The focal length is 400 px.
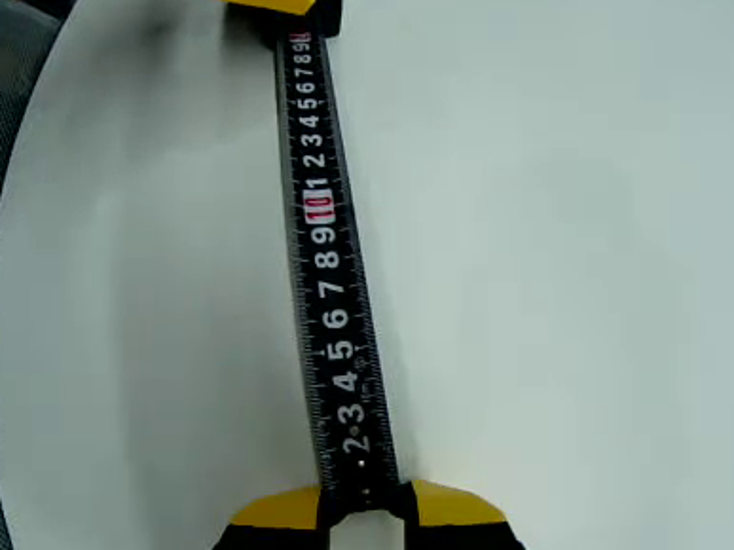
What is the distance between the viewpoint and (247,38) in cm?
18.3

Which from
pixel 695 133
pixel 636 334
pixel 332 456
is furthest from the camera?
pixel 695 133

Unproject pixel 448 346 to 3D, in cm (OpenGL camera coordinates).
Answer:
(2.8, -2.4, -13.3)

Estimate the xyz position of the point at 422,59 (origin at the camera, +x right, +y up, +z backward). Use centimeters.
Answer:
(2.5, 10.2, -16.9)

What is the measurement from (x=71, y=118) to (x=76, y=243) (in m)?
0.095

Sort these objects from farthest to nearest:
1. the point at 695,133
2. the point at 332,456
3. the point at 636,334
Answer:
the point at 695,133 → the point at 636,334 → the point at 332,456

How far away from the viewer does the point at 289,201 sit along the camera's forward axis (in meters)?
0.136

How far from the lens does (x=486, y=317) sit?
0.135 meters

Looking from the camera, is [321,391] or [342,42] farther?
[342,42]

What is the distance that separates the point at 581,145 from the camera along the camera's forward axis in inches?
5.98

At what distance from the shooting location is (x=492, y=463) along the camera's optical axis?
0.398ft

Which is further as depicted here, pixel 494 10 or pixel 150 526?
pixel 494 10

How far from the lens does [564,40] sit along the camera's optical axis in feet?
0.560

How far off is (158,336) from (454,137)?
0.470ft

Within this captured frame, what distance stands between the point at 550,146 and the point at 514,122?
0.019 m

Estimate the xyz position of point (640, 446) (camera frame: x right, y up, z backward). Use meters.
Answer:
(0.105, -0.064, -0.117)

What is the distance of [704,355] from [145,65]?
0.323m

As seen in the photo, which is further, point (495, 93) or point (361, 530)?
point (495, 93)

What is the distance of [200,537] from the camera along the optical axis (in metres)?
0.119

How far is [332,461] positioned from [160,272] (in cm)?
10.2

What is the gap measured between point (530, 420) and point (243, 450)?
101 mm

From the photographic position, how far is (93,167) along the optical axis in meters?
0.168

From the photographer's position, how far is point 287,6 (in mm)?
137
